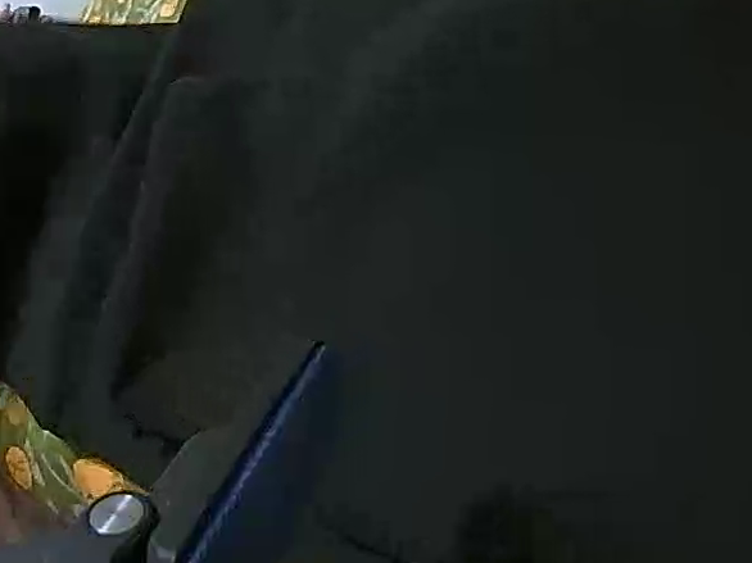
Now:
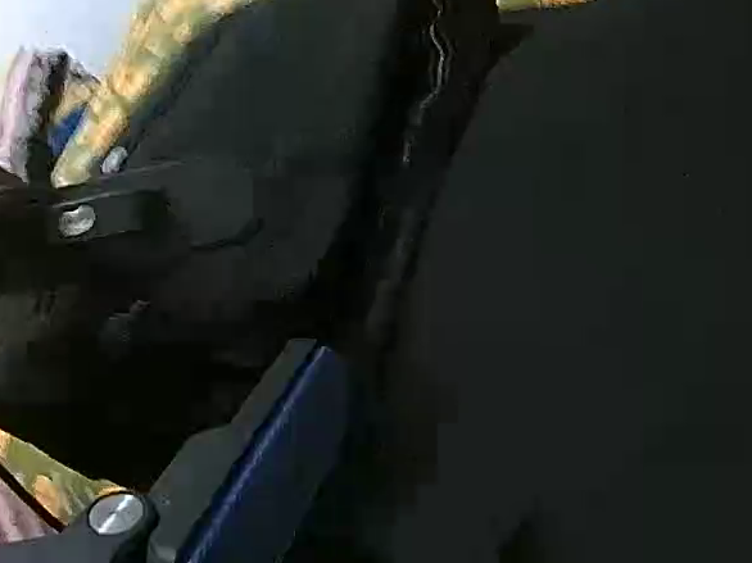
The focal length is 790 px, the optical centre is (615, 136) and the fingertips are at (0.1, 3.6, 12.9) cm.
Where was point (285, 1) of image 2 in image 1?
out of view
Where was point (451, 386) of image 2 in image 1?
[442, 361]
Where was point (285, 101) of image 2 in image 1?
[265, 62]
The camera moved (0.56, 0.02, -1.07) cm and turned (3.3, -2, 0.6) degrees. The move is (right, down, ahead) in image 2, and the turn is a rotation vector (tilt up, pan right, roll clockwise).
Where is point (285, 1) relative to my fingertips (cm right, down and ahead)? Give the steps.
Same point in image 1: out of view, so can't triangulate
Depth by eye ≈ 22.9 cm
Right of the camera ≈ -10.3 cm
Down from the camera ≈ -4.2 cm
From the fingertips = (right, down, depth) - fingertips = (-10.3, -4.2, 22.9) - (0.1, 3.6, 12.9) = (-10.4, -7.8, 10.0) cm
Between the fingers? no
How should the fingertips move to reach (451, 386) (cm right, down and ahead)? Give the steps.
Same point in image 1: (442, 361)
Lens distortion: too large to triangulate
Depth by eye ≈ 16.3 cm
Right of the camera ≈ -3.6 cm
Down from the camera ≈ 5.4 cm
From the fingertips = (right, down, depth) - fingertips = (-3.6, 5.4, 16.3) - (0.1, 3.6, 12.9) = (-3.7, 1.8, 3.4) cm
Between the fingers? no
